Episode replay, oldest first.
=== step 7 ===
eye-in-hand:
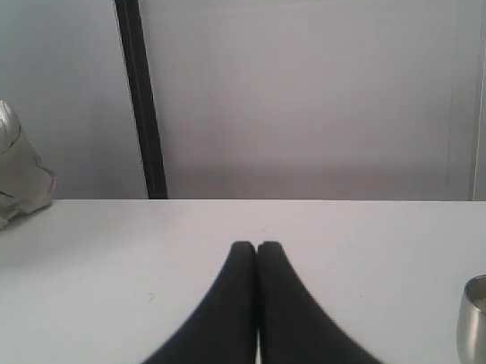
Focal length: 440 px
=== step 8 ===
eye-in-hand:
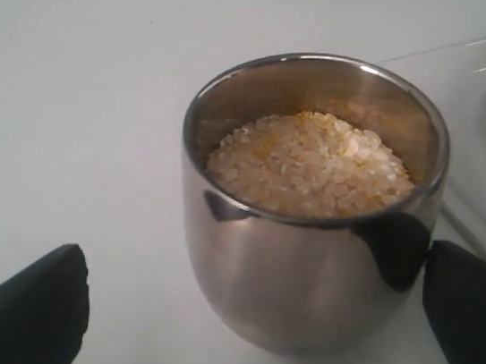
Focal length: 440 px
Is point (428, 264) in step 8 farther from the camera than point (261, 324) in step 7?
Yes

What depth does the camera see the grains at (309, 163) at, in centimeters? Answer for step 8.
13 cm

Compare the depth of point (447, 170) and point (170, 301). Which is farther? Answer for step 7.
Point (447, 170)

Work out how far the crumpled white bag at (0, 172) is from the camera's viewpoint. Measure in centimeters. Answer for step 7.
76 cm

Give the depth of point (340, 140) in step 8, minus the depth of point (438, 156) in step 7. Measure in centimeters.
-88 cm

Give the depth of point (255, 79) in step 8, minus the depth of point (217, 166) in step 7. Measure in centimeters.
-97 cm

